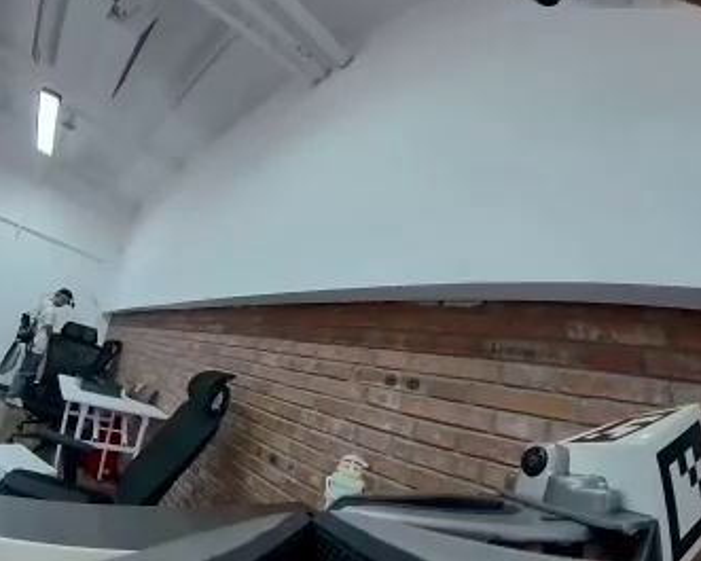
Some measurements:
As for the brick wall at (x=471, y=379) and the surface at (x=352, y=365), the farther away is the surface at (x=352, y=365).
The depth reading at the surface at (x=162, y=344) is 2053 mm.
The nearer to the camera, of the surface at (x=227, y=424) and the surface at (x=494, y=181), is the surface at (x=494, y=181).
